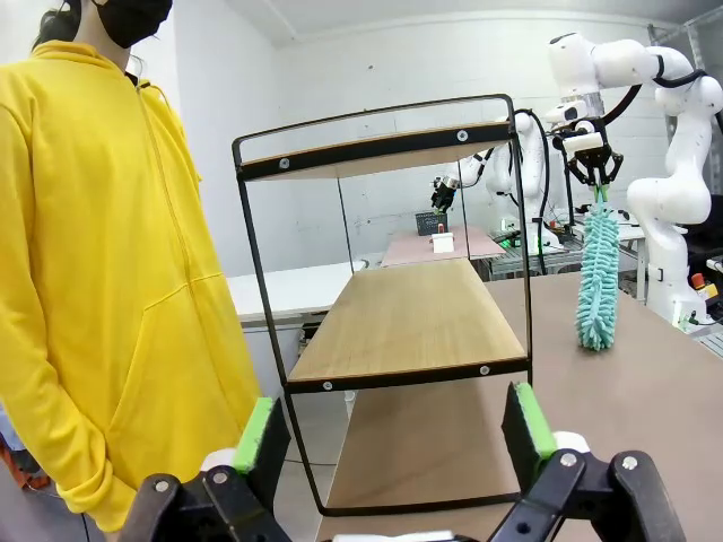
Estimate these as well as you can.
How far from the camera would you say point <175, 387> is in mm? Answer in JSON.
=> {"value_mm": 479}
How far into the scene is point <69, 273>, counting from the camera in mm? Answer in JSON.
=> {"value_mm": 370}
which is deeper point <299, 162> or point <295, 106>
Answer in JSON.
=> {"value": "point <295, 106>"}
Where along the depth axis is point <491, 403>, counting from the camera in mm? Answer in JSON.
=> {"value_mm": 525}
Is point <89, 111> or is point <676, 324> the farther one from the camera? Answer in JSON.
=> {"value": "point <676, 324>"}
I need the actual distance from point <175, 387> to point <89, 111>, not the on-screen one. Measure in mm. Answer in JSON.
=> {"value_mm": 364}
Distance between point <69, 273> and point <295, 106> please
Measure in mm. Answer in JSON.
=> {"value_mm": 3518}
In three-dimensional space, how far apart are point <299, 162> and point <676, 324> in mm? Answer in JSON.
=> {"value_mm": 999}
